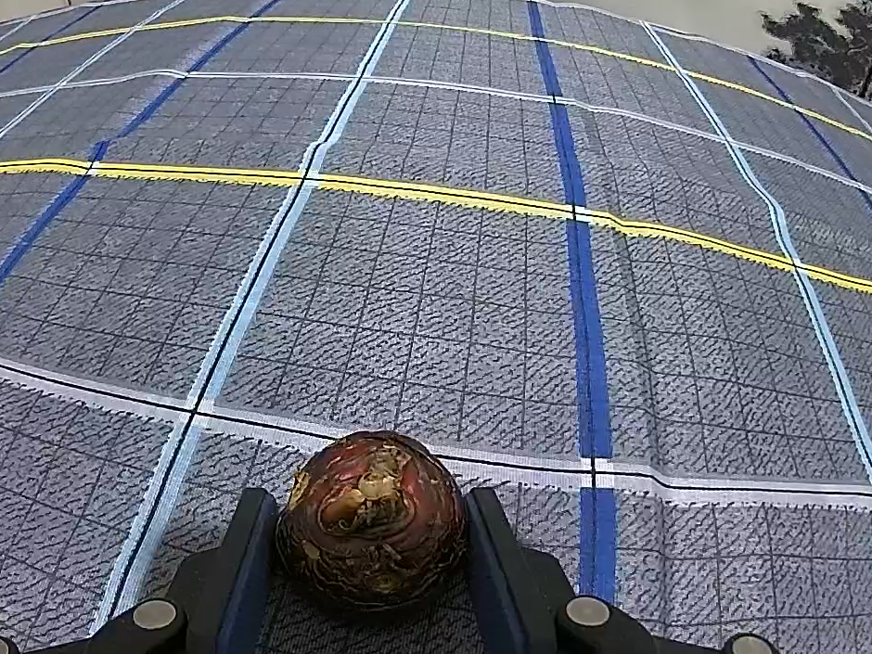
<question>How broad is the dark brown wrinkled fruit?
A. 12 centimetres B. 2 centimetres C. 7 centimetres D. 4 centimetres</question>
<answer>D</answer>
<question>what is distance of the dark brown wrinkled fruit to the camera
A. 6 centimetres B. 10 centimetres</question>
<answer>B</answer>
